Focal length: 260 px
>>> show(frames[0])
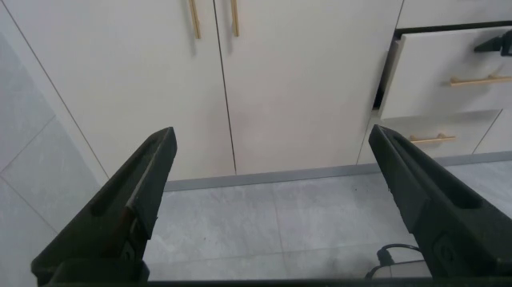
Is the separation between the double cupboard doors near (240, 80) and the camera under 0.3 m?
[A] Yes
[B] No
[B] No

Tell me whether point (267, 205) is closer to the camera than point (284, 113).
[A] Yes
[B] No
[B] No

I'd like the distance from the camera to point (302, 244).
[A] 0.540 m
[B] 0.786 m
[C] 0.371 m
[B] 0.786 m

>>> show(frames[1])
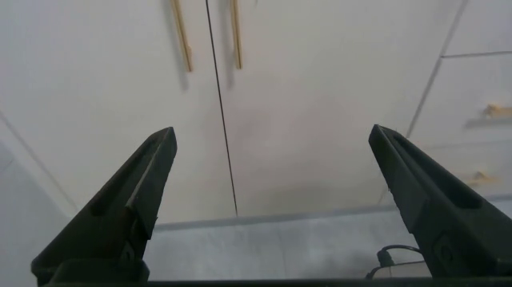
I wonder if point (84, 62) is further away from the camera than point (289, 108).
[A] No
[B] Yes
[A] No

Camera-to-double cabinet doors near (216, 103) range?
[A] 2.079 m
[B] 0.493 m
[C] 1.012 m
[B] 0.493 m

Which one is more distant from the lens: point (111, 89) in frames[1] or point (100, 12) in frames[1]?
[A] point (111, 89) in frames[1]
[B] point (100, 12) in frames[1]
[A] point (111, 89) in frames[1]

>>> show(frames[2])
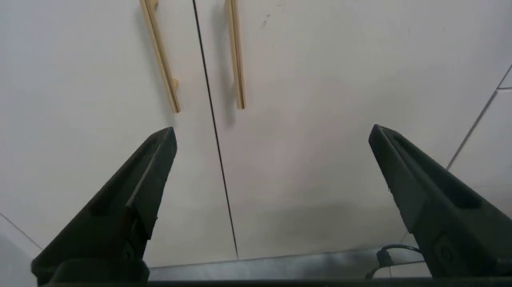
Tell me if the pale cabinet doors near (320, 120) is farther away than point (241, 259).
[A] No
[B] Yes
[A] No

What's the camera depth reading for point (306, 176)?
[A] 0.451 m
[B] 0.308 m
[A] 0.451 m

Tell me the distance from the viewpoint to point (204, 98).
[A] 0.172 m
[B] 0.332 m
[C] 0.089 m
[B] 0.332 m

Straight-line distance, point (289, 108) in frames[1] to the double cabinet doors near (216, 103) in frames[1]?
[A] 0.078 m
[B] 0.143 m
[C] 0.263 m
[B] 0.143 m

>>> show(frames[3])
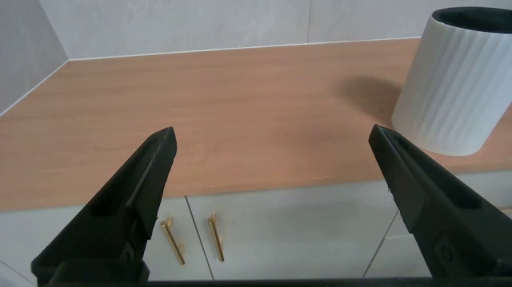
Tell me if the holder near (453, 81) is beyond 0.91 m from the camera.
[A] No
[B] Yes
[A] No

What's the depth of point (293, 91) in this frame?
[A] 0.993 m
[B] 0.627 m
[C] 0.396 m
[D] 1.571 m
[B] 0.627 m

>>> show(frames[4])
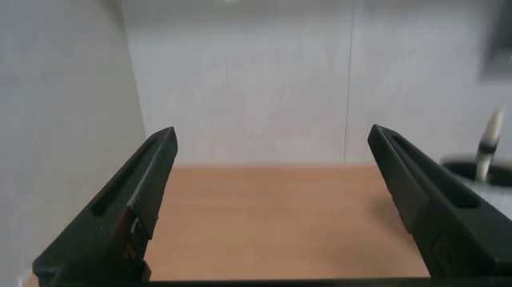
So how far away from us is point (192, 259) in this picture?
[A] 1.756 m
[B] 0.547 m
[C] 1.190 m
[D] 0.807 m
[B] 0.547 m

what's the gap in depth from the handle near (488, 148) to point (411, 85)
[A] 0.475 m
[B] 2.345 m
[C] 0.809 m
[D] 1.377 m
[A] 0.475 m

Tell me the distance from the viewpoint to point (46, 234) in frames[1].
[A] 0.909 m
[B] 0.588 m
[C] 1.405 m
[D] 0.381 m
[B] 0.588 m

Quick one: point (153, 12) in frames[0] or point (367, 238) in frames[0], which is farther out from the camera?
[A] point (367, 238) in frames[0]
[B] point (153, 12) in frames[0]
[A] point (367, 238) in frames[0]

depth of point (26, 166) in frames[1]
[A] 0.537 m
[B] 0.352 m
[A] 0.537 m

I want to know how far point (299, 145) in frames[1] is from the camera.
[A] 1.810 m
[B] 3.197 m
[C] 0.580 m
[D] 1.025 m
[C] 0.580 m

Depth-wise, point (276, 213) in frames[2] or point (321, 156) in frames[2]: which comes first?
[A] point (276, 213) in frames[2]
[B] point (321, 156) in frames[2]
[B] point (321, 156) in frames[2]

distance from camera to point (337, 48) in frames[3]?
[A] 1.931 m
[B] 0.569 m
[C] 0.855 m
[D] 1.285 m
[C] 0.855 m

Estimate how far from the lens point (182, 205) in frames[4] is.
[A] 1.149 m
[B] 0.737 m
[B] 0.737 m

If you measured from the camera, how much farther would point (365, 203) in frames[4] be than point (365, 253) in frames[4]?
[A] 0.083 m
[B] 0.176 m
[B] 0.176 m

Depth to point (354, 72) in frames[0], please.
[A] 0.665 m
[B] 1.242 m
[A] 0.665 m

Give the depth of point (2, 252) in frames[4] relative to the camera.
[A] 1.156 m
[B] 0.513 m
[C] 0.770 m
[B] 0.513 m

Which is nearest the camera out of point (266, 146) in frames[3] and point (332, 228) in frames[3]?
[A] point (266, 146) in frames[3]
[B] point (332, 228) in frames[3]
[A] point (266, 146) in frames[3]

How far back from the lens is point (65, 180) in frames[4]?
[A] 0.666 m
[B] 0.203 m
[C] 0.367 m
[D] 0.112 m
[A] 0.666 m

